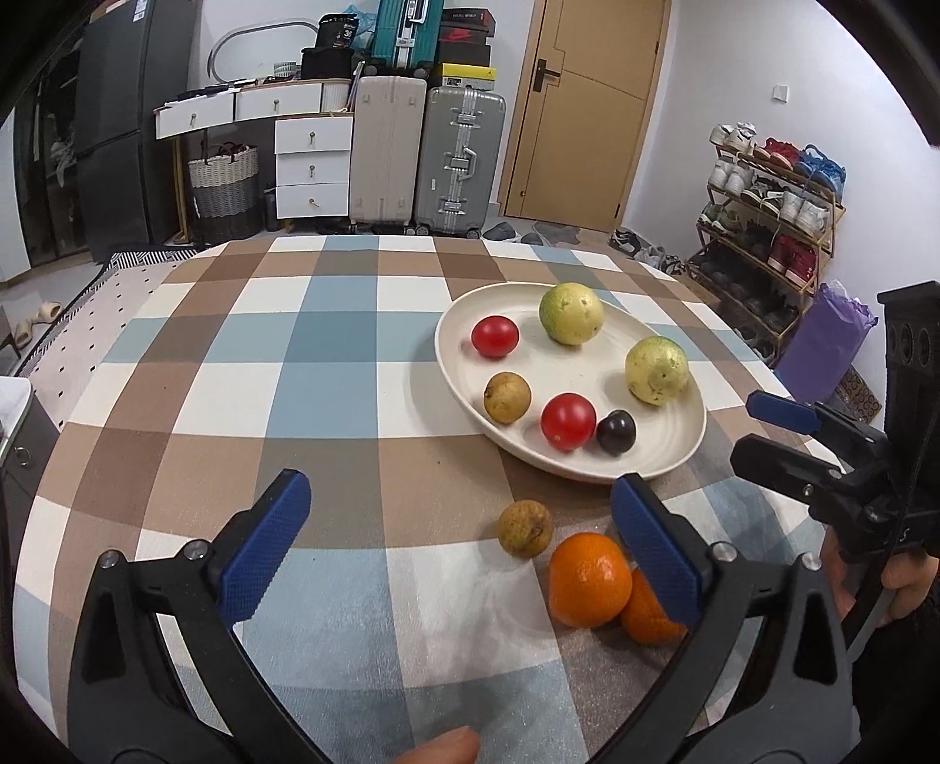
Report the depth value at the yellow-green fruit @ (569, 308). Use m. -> 0.279 meters
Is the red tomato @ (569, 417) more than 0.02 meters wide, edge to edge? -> yes
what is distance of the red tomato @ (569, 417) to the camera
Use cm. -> 20.3 centimeters
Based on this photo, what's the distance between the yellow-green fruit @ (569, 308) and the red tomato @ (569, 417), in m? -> 0.110 meters
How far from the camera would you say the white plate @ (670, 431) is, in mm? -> 239 millimeters
